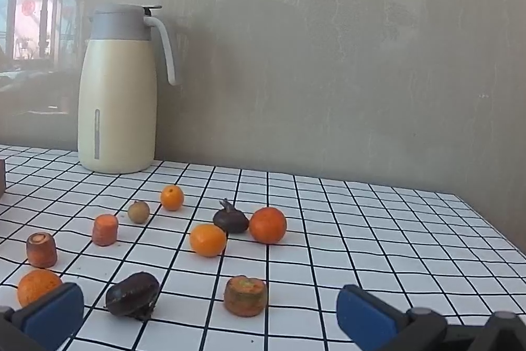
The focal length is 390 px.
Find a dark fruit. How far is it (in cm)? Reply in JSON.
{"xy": [234, 220], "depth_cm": 45.5}
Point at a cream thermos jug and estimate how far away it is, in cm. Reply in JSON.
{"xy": [118, 88], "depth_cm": 58.2}
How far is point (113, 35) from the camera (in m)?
0.560
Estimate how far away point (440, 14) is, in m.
0.587
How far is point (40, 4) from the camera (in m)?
0.682
